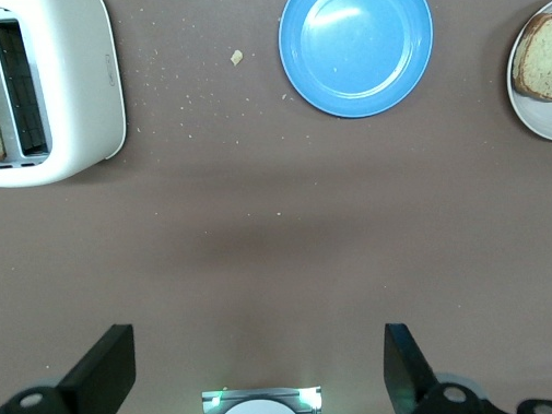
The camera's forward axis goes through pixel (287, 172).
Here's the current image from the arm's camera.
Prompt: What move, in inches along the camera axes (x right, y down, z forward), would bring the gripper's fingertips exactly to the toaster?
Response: (-8.7, -8.1, 8.9)

